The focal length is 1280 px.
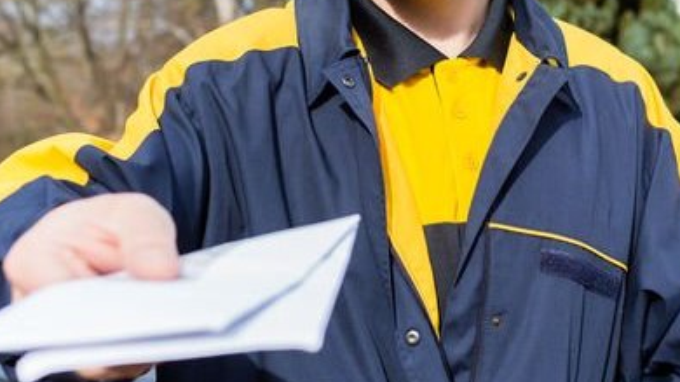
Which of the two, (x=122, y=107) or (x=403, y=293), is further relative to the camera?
(x=122, y=107)

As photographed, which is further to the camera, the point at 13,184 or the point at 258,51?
the point at 258,51

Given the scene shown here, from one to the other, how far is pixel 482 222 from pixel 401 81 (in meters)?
0.28

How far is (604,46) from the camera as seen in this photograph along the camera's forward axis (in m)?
1.99

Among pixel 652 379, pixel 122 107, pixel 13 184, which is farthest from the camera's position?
pixel 122 107

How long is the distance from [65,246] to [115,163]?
35cm

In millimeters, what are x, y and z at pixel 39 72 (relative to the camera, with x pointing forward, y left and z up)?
(25596, 5755, 2303)

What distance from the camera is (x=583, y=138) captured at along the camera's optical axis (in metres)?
1.82

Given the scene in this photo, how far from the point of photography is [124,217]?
1.26 meters

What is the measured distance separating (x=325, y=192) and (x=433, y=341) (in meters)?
0.25

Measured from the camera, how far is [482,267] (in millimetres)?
1716

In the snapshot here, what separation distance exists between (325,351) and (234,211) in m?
0.24

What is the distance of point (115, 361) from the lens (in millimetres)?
1054

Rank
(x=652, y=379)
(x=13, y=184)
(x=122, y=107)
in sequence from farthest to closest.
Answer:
1. (x=122, y=107)
2. (x=652, y=379)
3. (x=13, y=184)

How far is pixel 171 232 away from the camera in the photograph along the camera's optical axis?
1.26m

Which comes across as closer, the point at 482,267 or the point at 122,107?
the point at 482,267

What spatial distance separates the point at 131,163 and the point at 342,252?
0.53 meters

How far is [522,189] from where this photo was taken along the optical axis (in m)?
1.75

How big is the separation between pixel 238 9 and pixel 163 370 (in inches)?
826

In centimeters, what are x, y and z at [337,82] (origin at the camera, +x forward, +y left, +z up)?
(177, 0, 15)

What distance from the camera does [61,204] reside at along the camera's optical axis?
1.46 m

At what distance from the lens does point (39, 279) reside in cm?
130

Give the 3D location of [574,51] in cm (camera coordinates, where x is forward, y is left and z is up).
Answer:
(193, -36, 21)
